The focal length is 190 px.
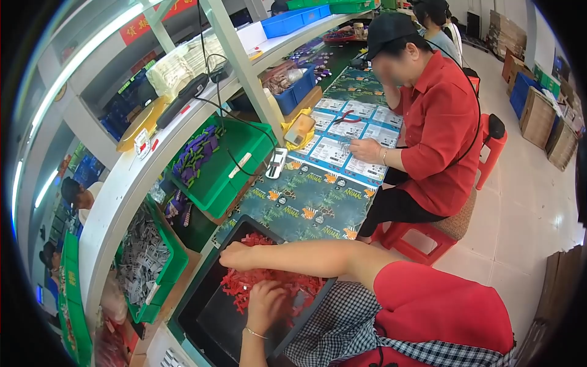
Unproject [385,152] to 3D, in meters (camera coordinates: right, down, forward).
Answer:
(0.264, -0.087, 0.553)

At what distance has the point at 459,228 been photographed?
54.3 centimetres

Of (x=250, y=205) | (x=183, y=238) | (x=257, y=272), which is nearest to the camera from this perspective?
(x=257, y=272)

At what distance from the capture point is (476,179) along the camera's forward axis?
37.32 inches

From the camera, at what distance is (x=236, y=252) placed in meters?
0.410

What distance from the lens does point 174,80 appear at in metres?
0.457

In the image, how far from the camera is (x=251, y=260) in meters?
0.386

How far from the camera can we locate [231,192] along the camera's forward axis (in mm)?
571

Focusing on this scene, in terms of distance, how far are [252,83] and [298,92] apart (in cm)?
29.5

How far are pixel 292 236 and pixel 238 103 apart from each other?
0.693 m

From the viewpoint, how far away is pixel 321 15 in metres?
0.772

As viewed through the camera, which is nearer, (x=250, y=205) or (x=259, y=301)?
(x=259, y=301)

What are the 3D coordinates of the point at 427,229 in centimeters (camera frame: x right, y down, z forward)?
(56.1, 22.2, 68.8)

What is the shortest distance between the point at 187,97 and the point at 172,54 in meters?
0.217

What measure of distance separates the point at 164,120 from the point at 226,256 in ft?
1.328

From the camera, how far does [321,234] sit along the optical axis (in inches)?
20.57

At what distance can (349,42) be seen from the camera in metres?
1.324

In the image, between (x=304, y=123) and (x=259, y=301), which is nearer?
(x=259, y=301)

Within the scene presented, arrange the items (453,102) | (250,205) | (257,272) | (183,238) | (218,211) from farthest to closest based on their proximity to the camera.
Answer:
(183,238), (250,205), (218,211), (257,272), (453,102)

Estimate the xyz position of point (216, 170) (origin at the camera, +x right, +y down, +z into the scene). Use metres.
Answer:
(-0.340, -0.037, 0.701)

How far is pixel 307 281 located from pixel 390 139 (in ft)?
1.849

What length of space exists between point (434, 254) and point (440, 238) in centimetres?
17.3

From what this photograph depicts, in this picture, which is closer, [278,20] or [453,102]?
[453,102]
